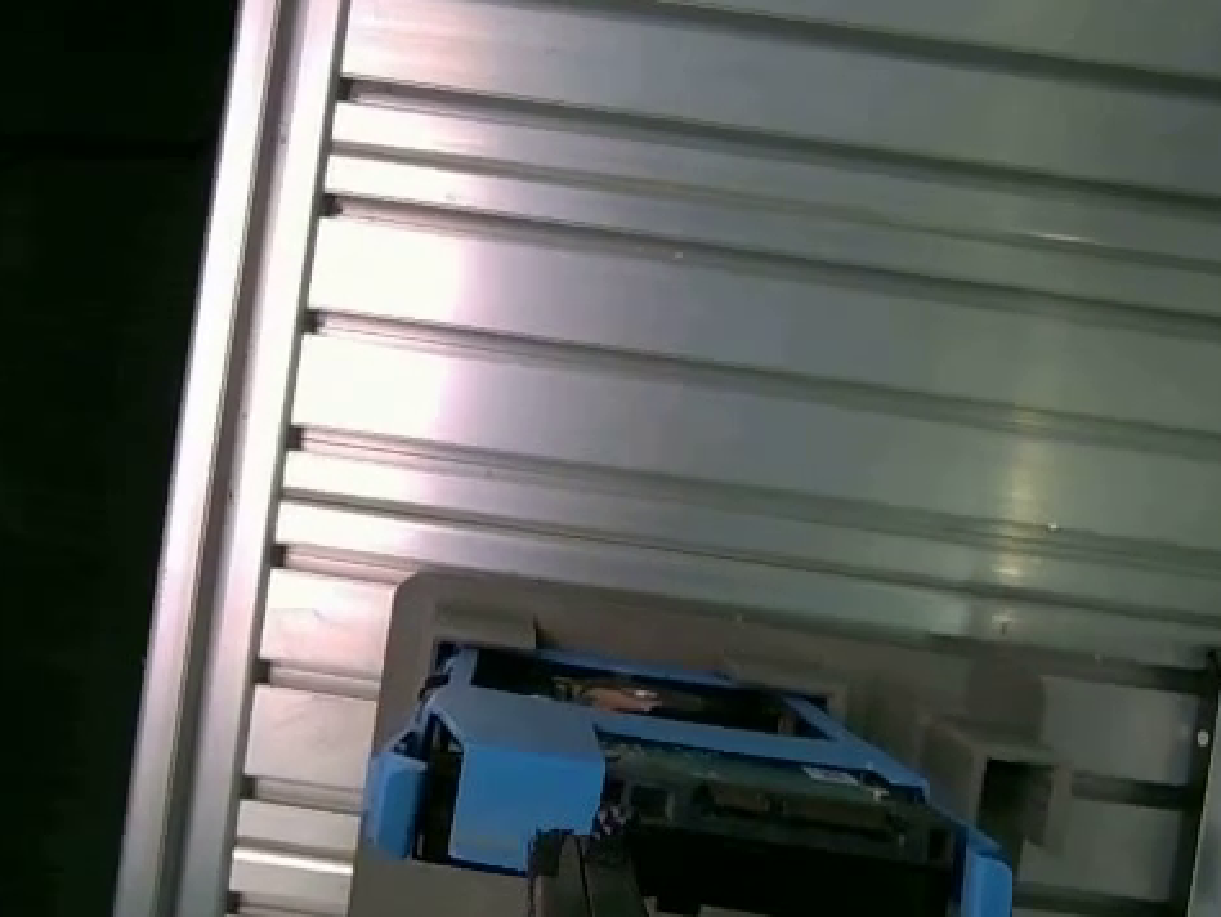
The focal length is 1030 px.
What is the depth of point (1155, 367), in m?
0.34
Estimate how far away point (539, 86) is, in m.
0.34
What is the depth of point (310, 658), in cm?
34.6
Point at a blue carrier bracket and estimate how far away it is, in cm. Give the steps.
Location: (526, 745)
Edge pixels: (395, 739), (990, 838)
Size in the image = √((990 − 395)² + (838 − 739)²) = 603 px
True size ≈ 11.5 cm
Depth = focal length × true size ÷ size in the image = 1030 × 11.5 ÷ 603 = 19.6 cm
